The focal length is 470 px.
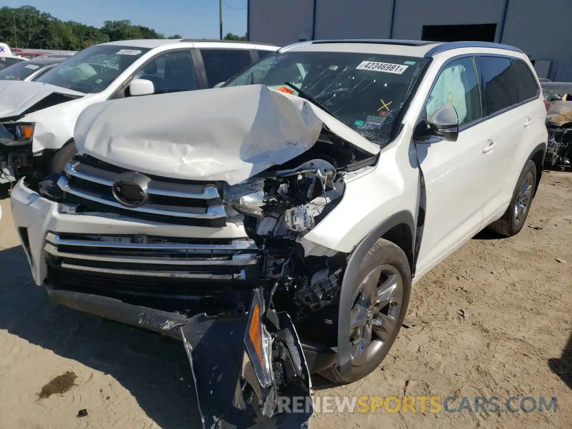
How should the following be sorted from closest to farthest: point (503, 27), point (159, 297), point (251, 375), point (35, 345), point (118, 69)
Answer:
point (251, 375) < point (159, 297) < point (35, 345) < point (118, 69) < point (503, 27)

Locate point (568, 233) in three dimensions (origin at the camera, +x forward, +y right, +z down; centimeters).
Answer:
(541, 323, 22)

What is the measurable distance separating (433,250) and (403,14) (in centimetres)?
2282

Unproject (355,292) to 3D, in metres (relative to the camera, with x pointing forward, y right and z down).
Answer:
(2.51, 0.37, 0.42)

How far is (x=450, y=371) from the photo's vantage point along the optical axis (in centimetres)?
298

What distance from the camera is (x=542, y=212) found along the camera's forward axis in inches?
246

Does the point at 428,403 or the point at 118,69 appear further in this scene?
the point at 118,69

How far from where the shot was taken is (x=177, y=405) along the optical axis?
2.60 m

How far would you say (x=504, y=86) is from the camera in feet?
13.7

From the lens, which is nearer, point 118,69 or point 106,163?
point 106,163

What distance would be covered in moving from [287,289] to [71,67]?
5538 millimetres

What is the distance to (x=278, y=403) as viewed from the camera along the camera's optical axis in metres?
2.15

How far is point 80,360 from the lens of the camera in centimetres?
295

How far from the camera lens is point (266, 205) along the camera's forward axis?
7.79 feet

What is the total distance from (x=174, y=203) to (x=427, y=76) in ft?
6.27

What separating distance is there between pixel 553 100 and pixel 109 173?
31.0 feet

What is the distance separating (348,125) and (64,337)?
92.8 inches

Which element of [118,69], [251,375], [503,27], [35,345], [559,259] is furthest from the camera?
[503,27]

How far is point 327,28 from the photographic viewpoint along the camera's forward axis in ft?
83.3

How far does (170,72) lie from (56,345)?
4.14 m

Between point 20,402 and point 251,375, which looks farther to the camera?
point 20,402

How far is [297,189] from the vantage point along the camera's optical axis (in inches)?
94.0

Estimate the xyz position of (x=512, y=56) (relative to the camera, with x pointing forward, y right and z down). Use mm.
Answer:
(4500, 2146, -1501)
